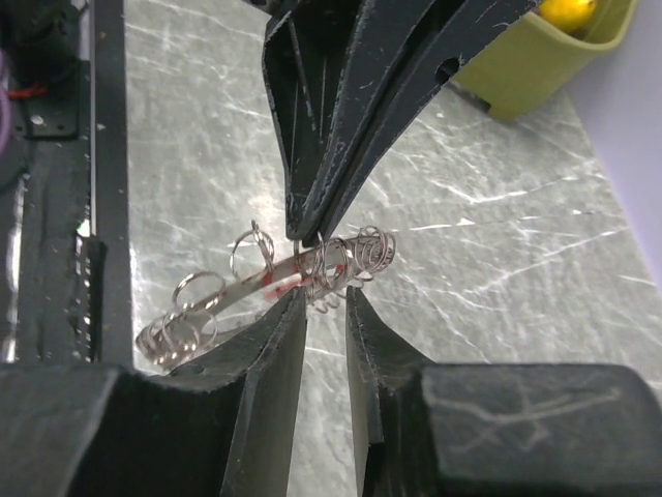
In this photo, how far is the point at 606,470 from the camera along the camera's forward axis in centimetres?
2.9

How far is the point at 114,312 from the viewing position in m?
0.411

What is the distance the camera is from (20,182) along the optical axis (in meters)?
0.428

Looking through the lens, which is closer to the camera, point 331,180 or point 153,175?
point 331,180

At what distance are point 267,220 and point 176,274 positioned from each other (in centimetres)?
12.0

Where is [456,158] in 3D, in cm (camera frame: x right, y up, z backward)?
(17.2, 12.8, -59.2)

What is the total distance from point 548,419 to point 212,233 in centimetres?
46.2

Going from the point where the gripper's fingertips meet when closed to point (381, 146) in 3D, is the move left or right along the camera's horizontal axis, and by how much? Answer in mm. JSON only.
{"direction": "right", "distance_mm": 20}

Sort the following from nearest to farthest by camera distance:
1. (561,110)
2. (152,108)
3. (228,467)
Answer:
(228,467), (152,108), (561,110)

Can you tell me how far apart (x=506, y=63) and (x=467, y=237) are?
242 millimetres

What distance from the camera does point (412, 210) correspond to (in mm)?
541

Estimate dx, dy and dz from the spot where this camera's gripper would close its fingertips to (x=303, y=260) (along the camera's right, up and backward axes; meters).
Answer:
(-0.009, 0.013, -0.016)

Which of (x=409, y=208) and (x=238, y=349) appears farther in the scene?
(x=409, y=208)

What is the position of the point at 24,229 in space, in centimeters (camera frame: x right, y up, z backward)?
(-32.3, 1.8, -41.4)

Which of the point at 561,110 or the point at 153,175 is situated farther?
the point at 561,110

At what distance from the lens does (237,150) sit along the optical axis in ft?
1.673

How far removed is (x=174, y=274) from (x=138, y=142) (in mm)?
173

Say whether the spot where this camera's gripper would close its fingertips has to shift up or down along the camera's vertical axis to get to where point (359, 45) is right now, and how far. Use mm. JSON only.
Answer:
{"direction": "up", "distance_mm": 77}

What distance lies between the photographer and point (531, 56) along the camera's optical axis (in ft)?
1.708

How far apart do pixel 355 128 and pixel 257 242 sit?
334mm

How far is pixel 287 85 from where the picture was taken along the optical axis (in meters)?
0.163

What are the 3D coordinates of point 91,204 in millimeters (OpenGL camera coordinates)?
(-272, 46, -443)

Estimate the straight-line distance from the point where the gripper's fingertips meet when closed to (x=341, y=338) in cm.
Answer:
31.7

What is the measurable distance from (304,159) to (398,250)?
375 mm

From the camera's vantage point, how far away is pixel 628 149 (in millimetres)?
630

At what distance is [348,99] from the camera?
12.5cm

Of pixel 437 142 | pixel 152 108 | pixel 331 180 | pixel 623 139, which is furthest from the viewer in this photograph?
pixel 623 139
